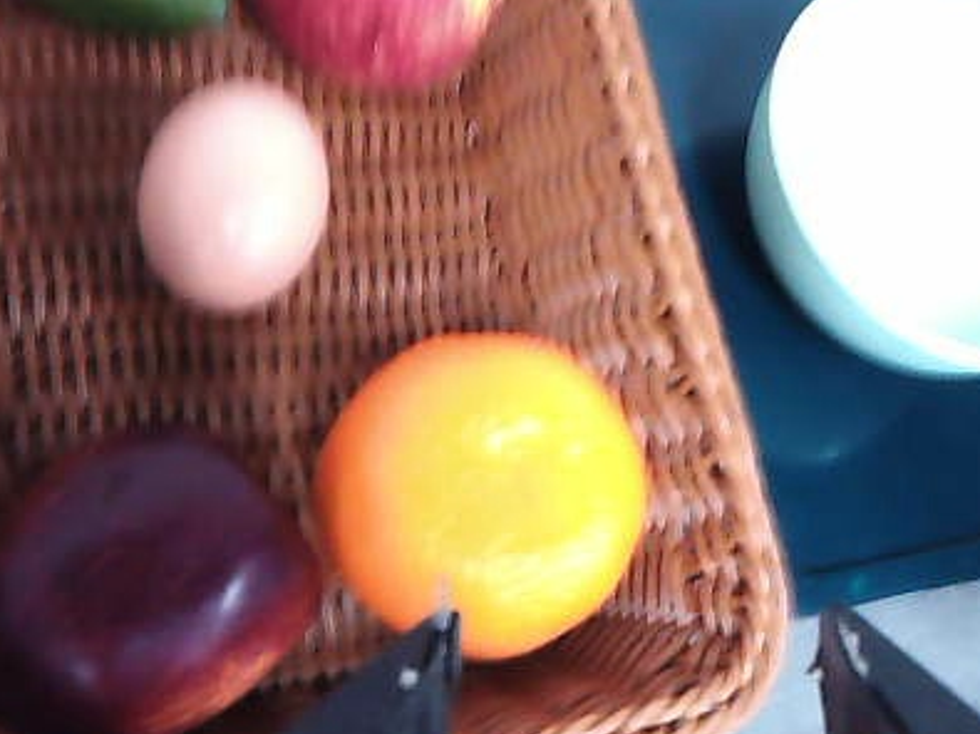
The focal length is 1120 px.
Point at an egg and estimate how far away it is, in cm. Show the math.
Position in the image: (231, 199)
Edges: (233, 80), (233, 311)
Apparent size = 311 − 80 = 231 px
Actual size ≈ 5.8 cm
Depth = focal length × actual size ÷ apparent size = 1120 × 5.8 ÷ 231 = 28.1 cm
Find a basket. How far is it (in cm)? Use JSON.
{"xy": [507, 199], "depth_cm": 33.6}
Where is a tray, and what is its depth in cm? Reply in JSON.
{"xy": [914, 484], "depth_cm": 38.8}
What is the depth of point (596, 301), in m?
0.312
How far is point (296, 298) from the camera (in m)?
0.308
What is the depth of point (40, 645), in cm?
21.0
